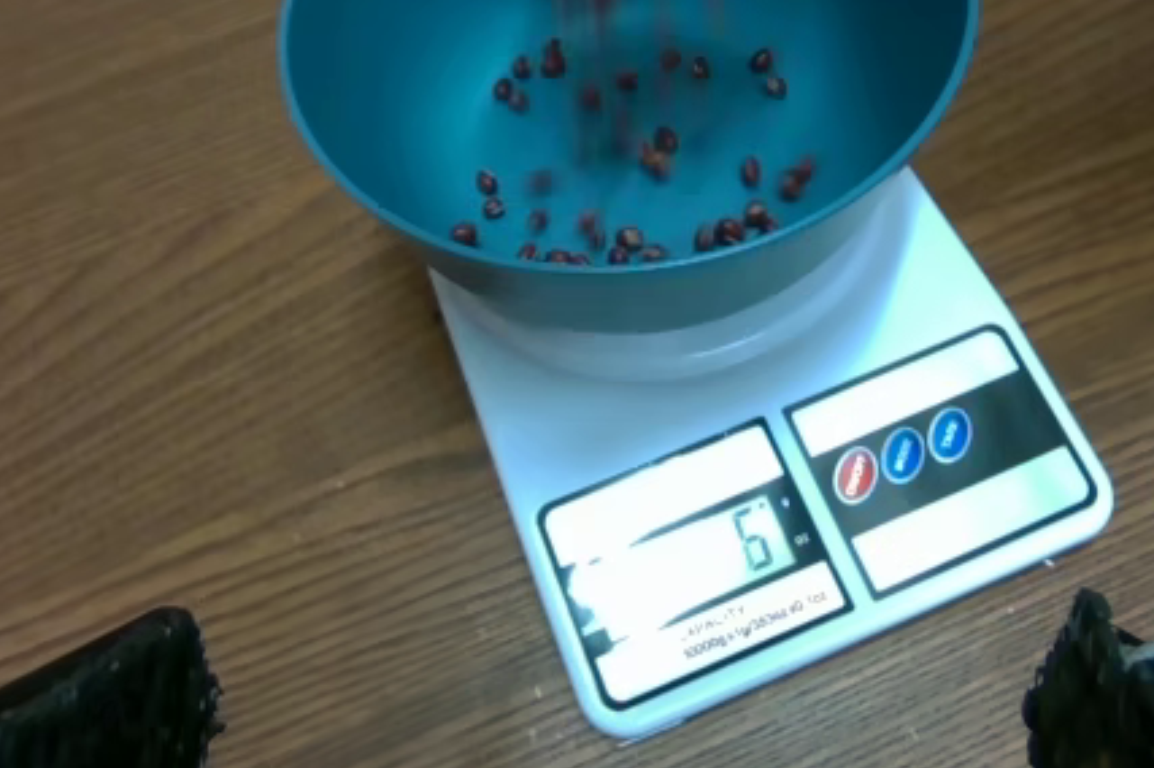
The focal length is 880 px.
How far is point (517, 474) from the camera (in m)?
0.241
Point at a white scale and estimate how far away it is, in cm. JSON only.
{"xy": [790, 469], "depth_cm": 23.7}
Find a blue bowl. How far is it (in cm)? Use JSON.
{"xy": [417, 1], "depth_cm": 25.8}
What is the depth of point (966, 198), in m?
0.294
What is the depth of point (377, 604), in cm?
24.8
